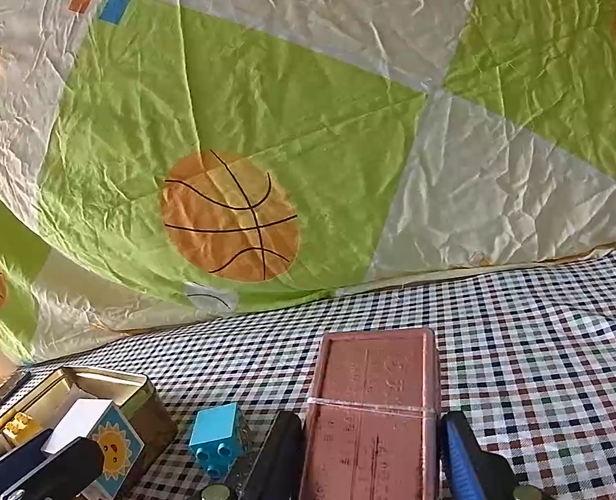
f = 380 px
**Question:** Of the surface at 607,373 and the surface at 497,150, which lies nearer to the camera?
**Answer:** The surface at 607,373.

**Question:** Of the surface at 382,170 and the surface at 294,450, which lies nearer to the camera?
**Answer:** The surface at 294,450.

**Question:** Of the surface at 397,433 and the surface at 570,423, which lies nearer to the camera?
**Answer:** The surface at 397,433.

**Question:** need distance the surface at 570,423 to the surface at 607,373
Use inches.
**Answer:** About 2.5 inches.

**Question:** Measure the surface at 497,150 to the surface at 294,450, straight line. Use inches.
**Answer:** About 14.2 inches.

